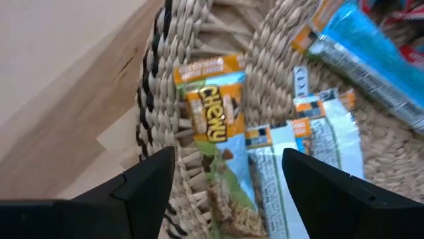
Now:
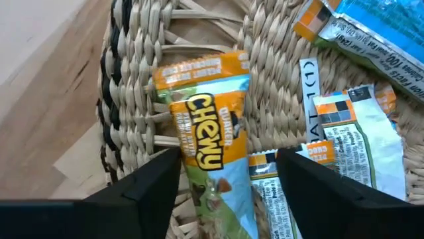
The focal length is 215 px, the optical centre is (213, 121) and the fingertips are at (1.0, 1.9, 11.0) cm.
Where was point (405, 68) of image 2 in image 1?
[368, 77]
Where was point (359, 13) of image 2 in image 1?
[337, 36]
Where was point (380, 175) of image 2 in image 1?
[344, 156]
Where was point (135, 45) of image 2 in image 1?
[171, 48]
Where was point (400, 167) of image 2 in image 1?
[357, 149]
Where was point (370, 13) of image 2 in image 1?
[345, 37]
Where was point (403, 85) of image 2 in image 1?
[367, 90]
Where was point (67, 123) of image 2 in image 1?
[111, 105]
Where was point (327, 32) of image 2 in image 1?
[314, 48]
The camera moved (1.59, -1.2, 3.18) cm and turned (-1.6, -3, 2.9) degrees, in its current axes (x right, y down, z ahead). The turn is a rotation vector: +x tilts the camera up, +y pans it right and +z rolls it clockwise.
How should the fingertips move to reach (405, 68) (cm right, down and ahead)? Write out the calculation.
Match in image 1: (368, 77)
Lens distortion: small
Without the rotation = (368, 77) rotated by (1.6, 3, -2.9) degrees = (384, 60)
Disparity in x = 384 - 405 = -21 px
Pixels from centre = 384 - 213 = 171 px
Depth = (focal length * move right - pixels from centre * move ahead) / disparity = (215 * 1.59 - 171 * 3.18) / (-21) = (341.85 - 543.78) / (-21) = -201.93 / (-21) = 9.6 cm
Right of the camera = (x - centre x) * depth / focal length = (405 - 213) * 9.6 / 215 = 8.6 cm
Down from the camera = (y - centre y) * depth / focal length = (68 - 121) * 9.6 / 215 = -2.4 cm
Offset = (right, down, depth) - fingertips = (8.6, -2.4, 9.6) - (1.0, 1.9, 11.0) = (7.6, -4.3, -1.4) cm
Between the fingers? no
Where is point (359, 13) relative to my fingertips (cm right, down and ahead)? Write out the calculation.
Match in image 1: (337, 36)
Lens distortion: small
Without the rotation = (337, 36) rotated by (1.6, 3, -2.9) degrees = (349, 19)
Disparity in x = 349 - 359 = -10 px
Pixels from centre = 349 - 213 = 136 px
Depth = (focal length * move right - pixels from centre * move ahead) / disparity = (215 * 1.59 - 136 * 3.18) / (-10) = (341.85 - 432.48) / (-10) = -90.63 / (-10) = 9.1 cm
Right of the camera = (x - centre x) * depth / focal length = (359 - 213) * 9.1 / 215 = 6.2 cm
Down from the camera = (y - centre y) * depth / focal length = (13 - 121) * 9.1 / 215 = -4.6 cm
Offset = (right, down, depth) - fingertips = (6.2, -4.6, 9.1) - (1.0, 1.9, 11.0) = (5.2, -6.5, -1.9) cm
Between the fingers? no
